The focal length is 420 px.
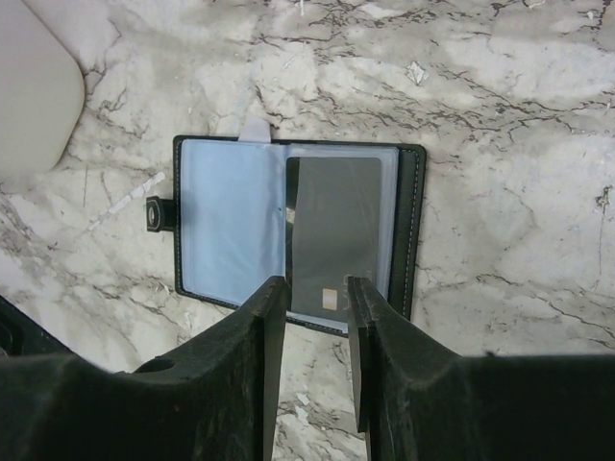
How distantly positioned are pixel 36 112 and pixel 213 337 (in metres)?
0.27

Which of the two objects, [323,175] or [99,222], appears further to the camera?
[99,222]

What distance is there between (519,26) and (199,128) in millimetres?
183

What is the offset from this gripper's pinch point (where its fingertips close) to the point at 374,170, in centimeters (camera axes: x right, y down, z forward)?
(2.9, -4.8, 5.1)

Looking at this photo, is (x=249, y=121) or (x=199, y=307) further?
(x=199, y=307)

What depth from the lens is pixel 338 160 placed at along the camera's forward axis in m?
0.21

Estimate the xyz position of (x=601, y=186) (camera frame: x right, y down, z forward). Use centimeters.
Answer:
(12.2, -1.8, 16.3)

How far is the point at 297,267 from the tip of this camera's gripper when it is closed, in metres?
0.08

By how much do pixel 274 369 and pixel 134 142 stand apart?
229 mm

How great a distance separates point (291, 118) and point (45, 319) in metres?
0.29

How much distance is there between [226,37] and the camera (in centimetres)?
24.6

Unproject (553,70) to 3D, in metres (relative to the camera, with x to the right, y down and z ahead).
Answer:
(0.104, -0.067, 0.167)

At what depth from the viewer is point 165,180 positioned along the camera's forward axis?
28.1 centimetres

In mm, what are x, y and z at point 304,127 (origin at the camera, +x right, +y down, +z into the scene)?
(-1, -56, 227)

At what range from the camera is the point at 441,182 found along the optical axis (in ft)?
0.64

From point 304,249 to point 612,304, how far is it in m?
0.14

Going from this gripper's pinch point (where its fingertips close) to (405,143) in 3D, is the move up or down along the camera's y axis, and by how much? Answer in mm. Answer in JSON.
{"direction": "up", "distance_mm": 61}

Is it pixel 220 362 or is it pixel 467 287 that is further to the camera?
pixel 467 287

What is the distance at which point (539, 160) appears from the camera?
17.4 centimetres

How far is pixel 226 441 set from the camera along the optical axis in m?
0.07

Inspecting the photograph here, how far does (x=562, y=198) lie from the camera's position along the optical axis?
0.17 m

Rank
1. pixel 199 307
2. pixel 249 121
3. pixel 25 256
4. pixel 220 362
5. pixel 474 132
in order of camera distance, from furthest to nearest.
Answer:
pixel 25 256 → pixel 199 307 → pixel 249 121 → pixel 474 132 → pixel 220 362

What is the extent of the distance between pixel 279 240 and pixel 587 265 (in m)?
0.15

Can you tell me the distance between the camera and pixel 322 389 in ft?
0.79

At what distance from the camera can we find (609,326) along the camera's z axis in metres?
0.17

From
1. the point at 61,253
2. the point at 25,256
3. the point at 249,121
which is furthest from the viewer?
the point at 25,256

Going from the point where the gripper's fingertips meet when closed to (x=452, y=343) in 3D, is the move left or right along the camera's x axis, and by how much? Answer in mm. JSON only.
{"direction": "right", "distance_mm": 68}
